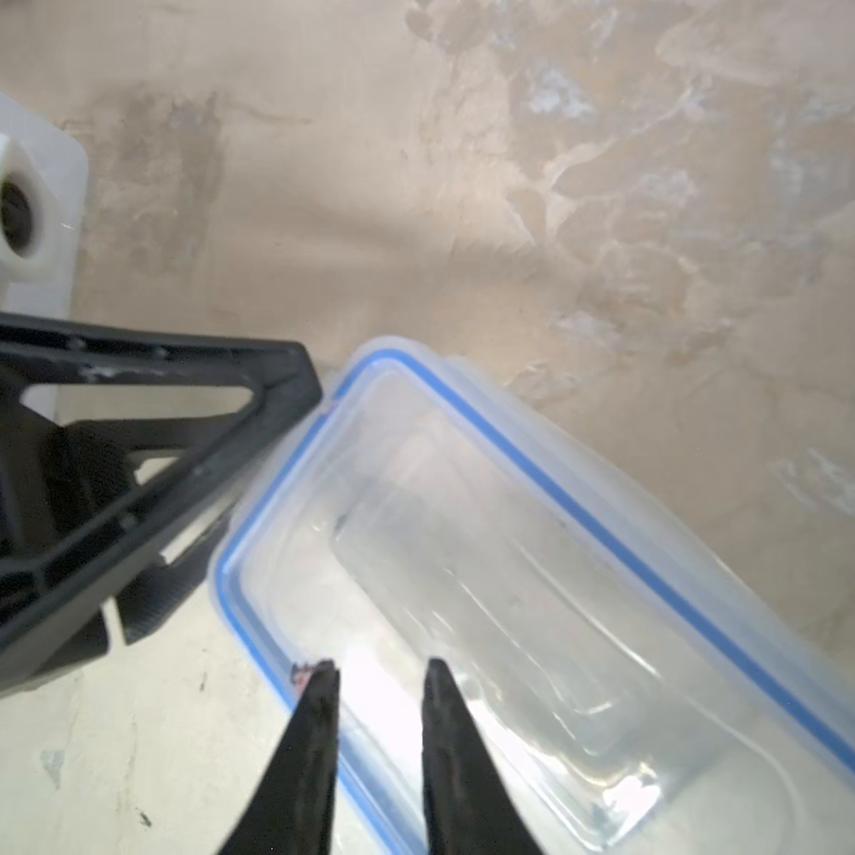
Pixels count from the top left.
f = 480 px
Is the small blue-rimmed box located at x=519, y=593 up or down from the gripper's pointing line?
down
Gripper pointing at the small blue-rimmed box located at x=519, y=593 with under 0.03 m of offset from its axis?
no
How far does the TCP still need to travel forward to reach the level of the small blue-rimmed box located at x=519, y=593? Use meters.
0.050 m
